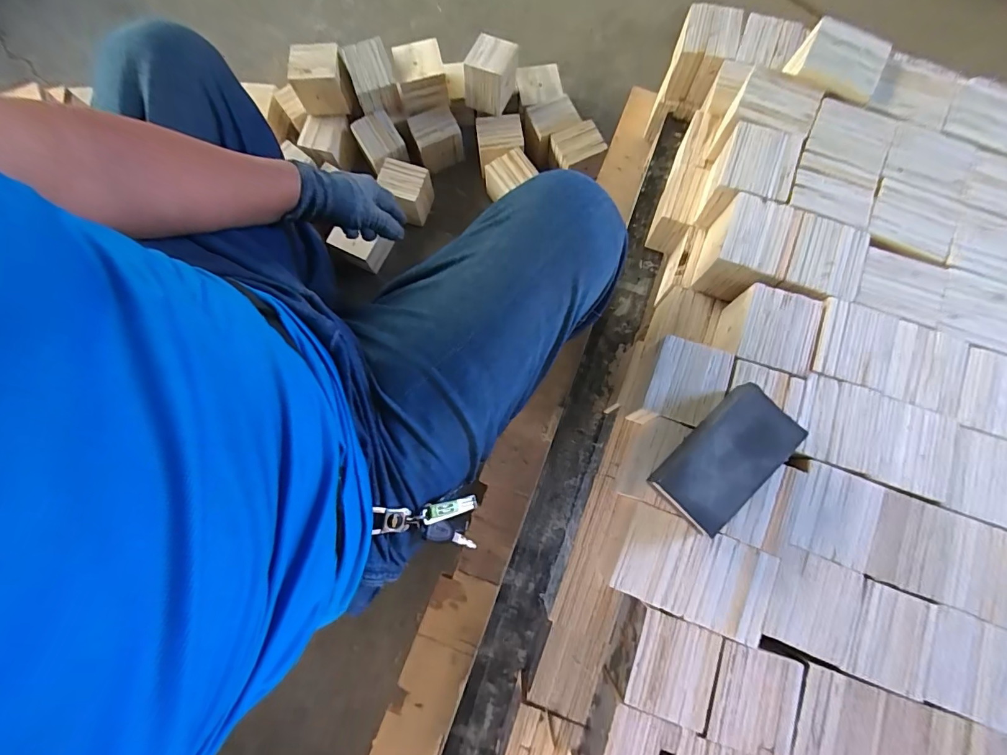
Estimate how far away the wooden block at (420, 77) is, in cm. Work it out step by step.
Edges: (412, 42), (428, 109)
Physical size ≈ 14.0 cm
Size in the image = sqrt((428 - 412)^2 + (109 - 42)^2) = 69 px
Focal length ≈ 460 px
Distance = focal length * physical size / size in the image = 460 * 14.0 / 69 = 93.3 cm
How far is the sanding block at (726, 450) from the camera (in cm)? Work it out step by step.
Edges: (778, 406), (679, 510)
Physical size ≈ 14.5 cm
Size in the image = sqrt((778 - 679)^2 + (510 - 406)^2) = 144 px
Distance = focal length * physical size / size in the image = 460 * 14.5 / 144 = 46.3 cm
